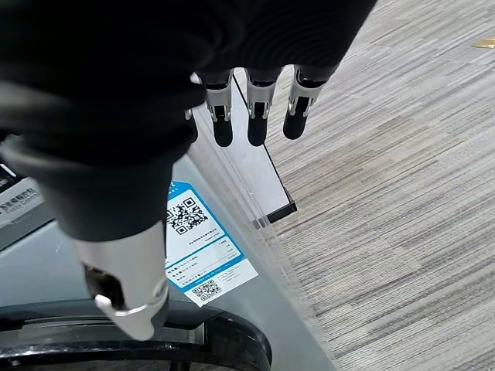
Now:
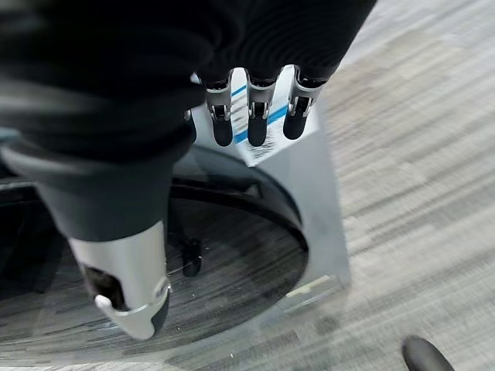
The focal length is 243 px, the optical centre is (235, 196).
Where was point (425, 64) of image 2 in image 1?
[414, 148]
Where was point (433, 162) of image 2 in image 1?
[427, 248]
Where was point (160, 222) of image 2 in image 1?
on the gripper
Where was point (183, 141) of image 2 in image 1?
on the gripper
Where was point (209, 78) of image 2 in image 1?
on the gripper
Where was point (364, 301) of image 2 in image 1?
out of view
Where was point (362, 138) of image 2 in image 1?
[356, 218]
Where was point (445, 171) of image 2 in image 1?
[439, 258]
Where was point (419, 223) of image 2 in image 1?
[417, 316]
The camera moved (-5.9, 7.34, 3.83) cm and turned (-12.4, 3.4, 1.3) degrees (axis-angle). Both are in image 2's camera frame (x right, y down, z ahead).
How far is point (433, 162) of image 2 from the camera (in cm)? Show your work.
Same point in image 1: (427, 248)
Lens distortion: small
Corrected for the turn = (427, 248) rotated by (12.4, -3.4, -1.3) degrees = (402, 190)
Disparity in x = 402 − 433 = -31 px
Pixels from centre = 402 − 235 = 167 px
Depth = (focal length × move right − pixels from centre × move ahead) ÷ disparity = (243 × (-5.9) − 167 × 3.83) ÷ (-31) = (-1433.7 − 639.61) ÷ (-31) = -2073.31 ÷ (-31) = 66.9 cm
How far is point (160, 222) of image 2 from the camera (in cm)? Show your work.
Same point in image 1: it moves with the camera, so can't triangulate
Depth ≈ 7.9 cm
